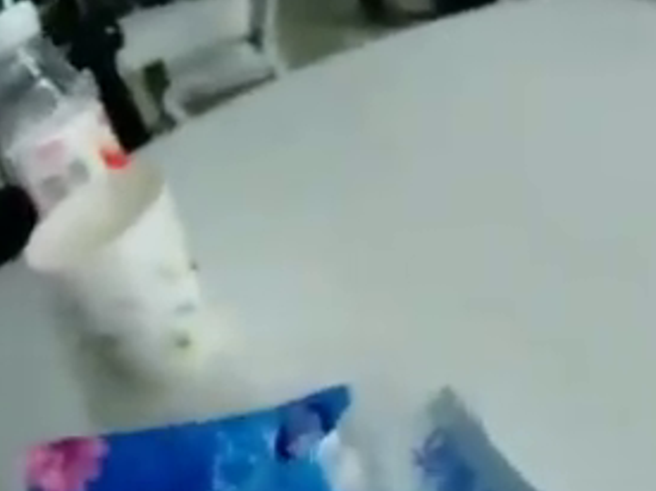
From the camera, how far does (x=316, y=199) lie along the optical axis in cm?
30.8

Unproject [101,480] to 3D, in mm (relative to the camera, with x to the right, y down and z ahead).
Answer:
(-82, 78, 151)

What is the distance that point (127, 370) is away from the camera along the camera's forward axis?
0.689 feet

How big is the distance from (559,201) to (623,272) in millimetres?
63

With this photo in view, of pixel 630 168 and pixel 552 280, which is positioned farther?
pixel 630 168

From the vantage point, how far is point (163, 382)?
0.212 meters

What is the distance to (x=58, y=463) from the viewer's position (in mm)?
156

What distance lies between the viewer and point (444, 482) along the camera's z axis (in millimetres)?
135

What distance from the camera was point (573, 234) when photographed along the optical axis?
22.8 centimetres

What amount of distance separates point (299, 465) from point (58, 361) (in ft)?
0.579

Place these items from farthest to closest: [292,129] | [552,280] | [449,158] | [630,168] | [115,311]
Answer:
[292,129], [449,158], [630,168], [552,280], [115,311]

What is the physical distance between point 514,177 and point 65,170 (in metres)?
0.237

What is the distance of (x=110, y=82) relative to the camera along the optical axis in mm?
570

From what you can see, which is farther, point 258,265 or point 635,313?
point 258,265

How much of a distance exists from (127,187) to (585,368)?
0.668 feet

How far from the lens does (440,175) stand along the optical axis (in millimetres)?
298

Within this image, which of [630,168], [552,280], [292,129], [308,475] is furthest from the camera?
[292,129]

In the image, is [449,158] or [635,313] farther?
[449,158]

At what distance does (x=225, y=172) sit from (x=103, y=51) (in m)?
0.311

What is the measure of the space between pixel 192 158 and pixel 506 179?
26.4 centimetres

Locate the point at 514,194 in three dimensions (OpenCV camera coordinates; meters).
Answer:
(0.101, -0.031, 0.267)

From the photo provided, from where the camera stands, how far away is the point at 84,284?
167mm

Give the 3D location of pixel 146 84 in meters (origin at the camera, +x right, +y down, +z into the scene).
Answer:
(-0.673, -0.622, 1.752)
